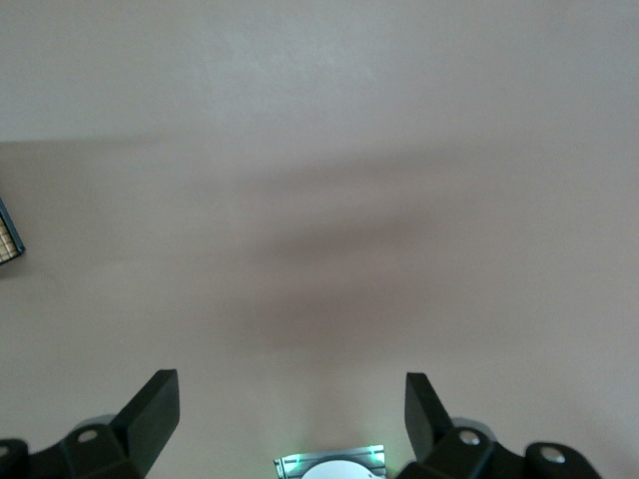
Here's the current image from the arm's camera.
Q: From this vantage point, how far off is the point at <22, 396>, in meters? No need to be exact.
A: about 0.63 m
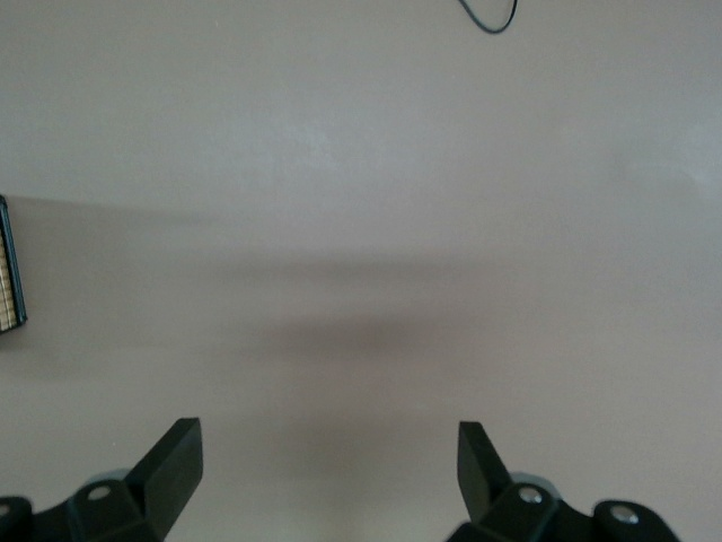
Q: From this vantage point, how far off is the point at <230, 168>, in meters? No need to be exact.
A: about 0.52 m
